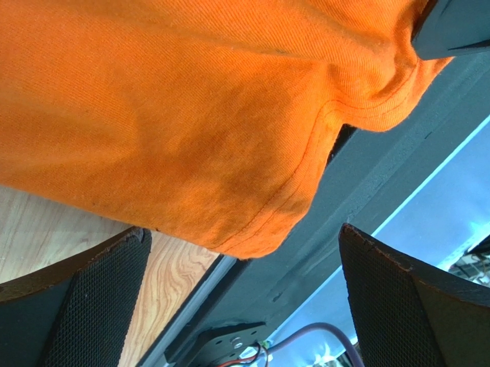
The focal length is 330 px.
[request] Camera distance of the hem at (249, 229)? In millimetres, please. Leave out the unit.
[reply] 141
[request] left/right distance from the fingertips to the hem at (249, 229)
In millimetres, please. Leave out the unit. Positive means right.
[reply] +3
